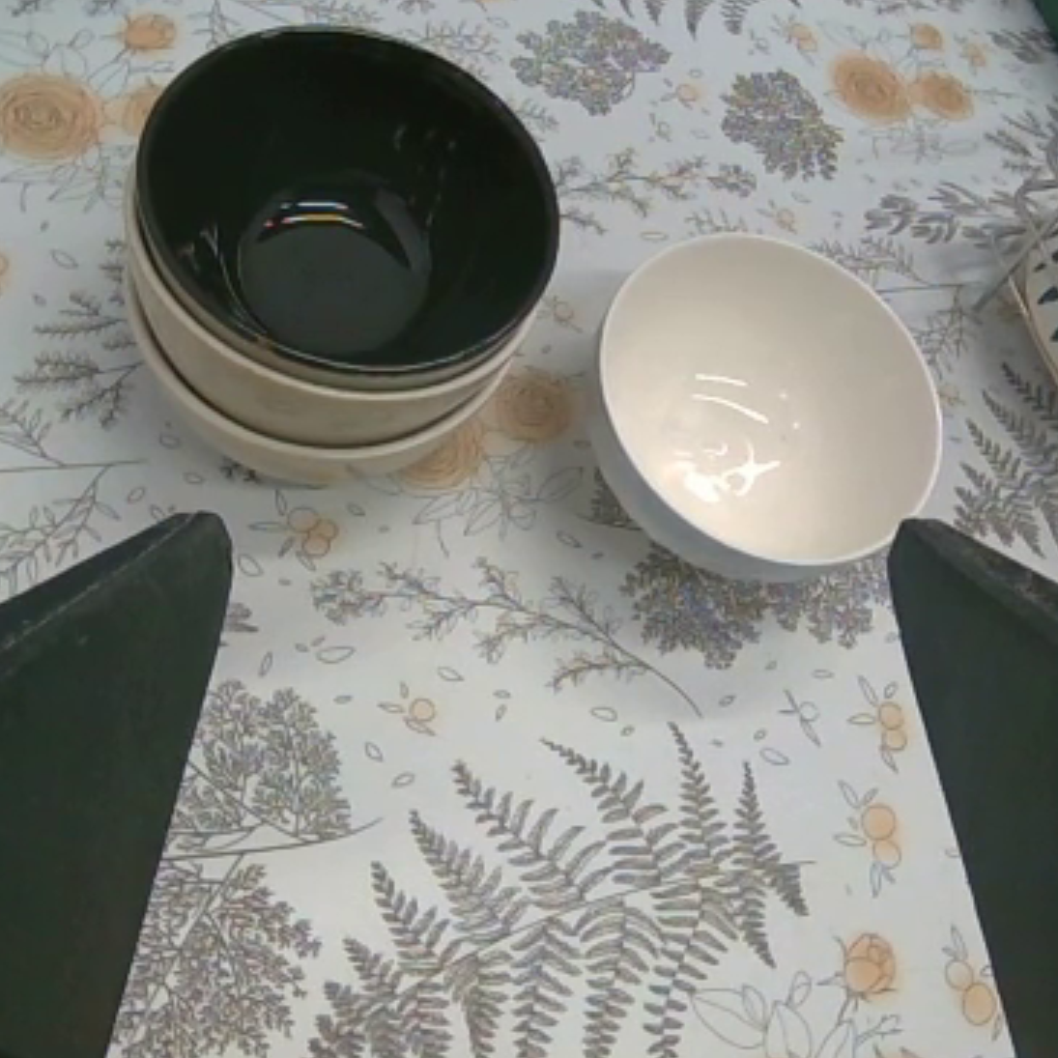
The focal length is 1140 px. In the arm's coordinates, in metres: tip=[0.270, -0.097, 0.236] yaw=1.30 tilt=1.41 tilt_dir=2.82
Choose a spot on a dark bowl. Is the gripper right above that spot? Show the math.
Dark bowl: pixel (349, 210)
Where the gripper would land: (342, 824)
Error right in the picture ≈ -0.025 m
Error up in the picture ≈ 0.164 m
Picture right, in the arm's axes = (cos(yaw), sin(yaw)) = (cos(1.30), sin(1.30)) = (0.267, 0.964)
Picture up, in the arm's axes = (-sin(yaw), cos(yaw)) = (-0.964, 0.267)
Move = error right × picture right + error up × picture up = -0.025 × (0.267, 0.964) + 0.164 × (-0.964, 0.267) = (-0.165, 0.020) m
Target = tip + move = (0.270, -0.097) + (-0.165, 0.020) = (0.105, -0.077) m
Length of the move = √((-0.165)² + 0.020²) = 0.166 m
Lined up (within 0.02 m)? 0.166 ≥ 0.02, so no
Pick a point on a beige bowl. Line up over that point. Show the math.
Beige bowl: pixel (291, 462)
Where the gripper would land: (342, 824)
Error right in the picture ≈ -0.031 m
Error up in the picture ≈ 0.085 m
Picture right, in the arm's axes = (cos(yaw), sin(yaw)) = (cos(1.30), sin(1.30)) = (0.267, 0.964)
Picture up, in the arm's axes = (-sin(yaw), cos(yaw)) = (-0.964, 0.267)
Move = error right × picture right + error up × picture up = -0.031 × (0.267, 0.964) + 0.085 × (-0.964, 0.267) = (-0.090, -0.007) m
Target = tip + move = (0.270, -0.097) + (-0.090, -0.007) = (0.180, -0.104) m
Length of the move = √((-0.090)² + (-0.007)²) = 0.090 m
Lined up to begin with (within 0.02 m)? 0.090 ≥ 0.02, so no
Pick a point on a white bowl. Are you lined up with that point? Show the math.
White bowl: pixel (769, 410)
Where the gripper would land: (342, 824)
Error right in the picture ≈ 0.130 m
Error up in the picture ≈ 0.141 m
Picture right, in the arm's axes = (cos(yaw), sin(yaw)) = (cos(1.30), sin(1.30)) = (0.267, 0.964)
Picture up, in the arm's axes = (-sin(yaw), cos(yaw)) = (-0.964, 0.267)
Move = error right × picture right + error up × picture up = 0.130 × (0.267, 0.964) + 0.141 × (-0.964, 0.267) = (-0.101, 0.163) m
Target = tip + move = (0.270, -0.097) + (-0.101, 0.163) = (0.169, 0.066) m
Length of the move = √((-0.101)² + 0.163²) = 0.192 m
Lined up (within 0.02 m)? 0.192 ≥ 0.02, so no
